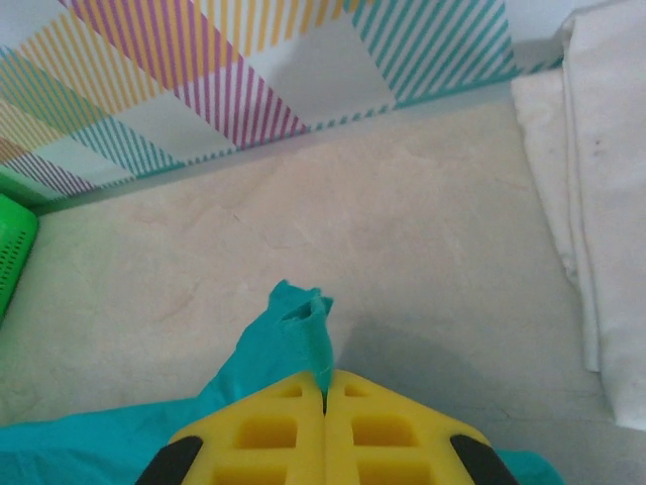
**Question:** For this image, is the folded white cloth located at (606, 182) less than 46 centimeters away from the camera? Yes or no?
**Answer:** Yes.

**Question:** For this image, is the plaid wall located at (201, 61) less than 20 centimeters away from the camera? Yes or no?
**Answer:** No.

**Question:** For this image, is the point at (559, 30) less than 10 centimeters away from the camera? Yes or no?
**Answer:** No.

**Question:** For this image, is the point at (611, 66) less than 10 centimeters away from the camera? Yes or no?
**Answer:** No.

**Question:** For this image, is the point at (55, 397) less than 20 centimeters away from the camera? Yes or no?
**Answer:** No.

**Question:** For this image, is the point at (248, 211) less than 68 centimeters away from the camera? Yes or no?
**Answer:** Yes.

